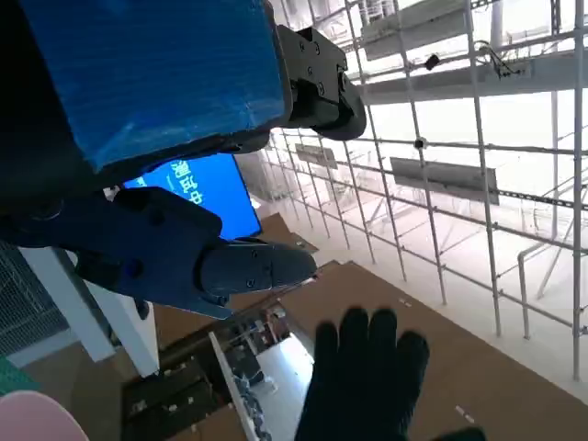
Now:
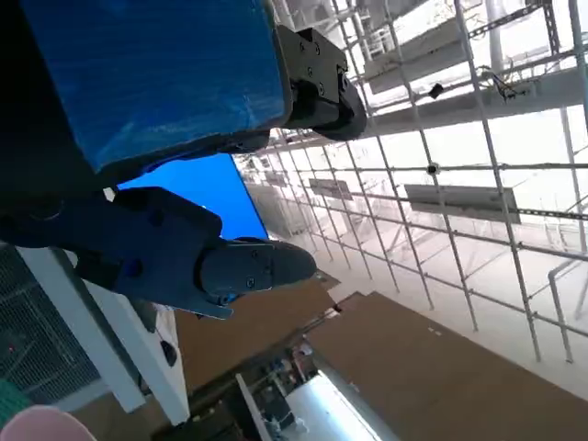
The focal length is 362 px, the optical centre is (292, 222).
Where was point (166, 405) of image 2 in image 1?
[136, 359]
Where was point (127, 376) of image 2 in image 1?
[96, 327]
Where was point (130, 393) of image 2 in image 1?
[100, 345]
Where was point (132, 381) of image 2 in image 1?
[102, 332]
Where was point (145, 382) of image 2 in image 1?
[115, 334]
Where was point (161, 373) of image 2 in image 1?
[133, 328]
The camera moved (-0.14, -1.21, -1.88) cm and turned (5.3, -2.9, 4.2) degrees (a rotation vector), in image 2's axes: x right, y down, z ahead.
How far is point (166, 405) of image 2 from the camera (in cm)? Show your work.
In image 1: (136, 359)
Lens distortion: small
With the camera's turn undone = (136, 359) rotated by (-5.3, 2.9, -4.2) degrees = (163, 406)
Disparity in x = 163 − 166 = -3 px, too small to triangulate
Depth ≈ 97.4 cm
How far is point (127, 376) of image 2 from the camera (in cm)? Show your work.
In image 1: (96, 327)
Lens distortion: small
With the camera's turn undone = (96, 327) rotated by (-5.3, 2.9, -4.2) degrees = (122, 375)
Disparity in x = 122 − 127 = -5 px, too small to triangulate
Depth ≈ 93.5 cm
